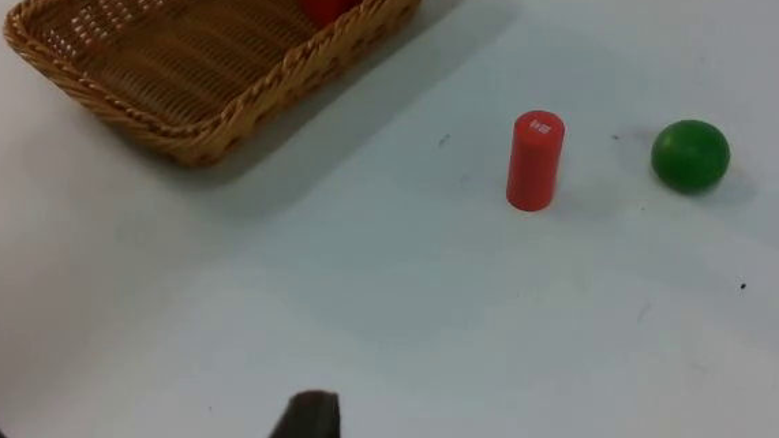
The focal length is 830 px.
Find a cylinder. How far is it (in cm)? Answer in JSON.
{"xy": [535, 160], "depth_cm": 47.5}
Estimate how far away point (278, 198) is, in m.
0.526
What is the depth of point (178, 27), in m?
0.624
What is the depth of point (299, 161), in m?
0.547
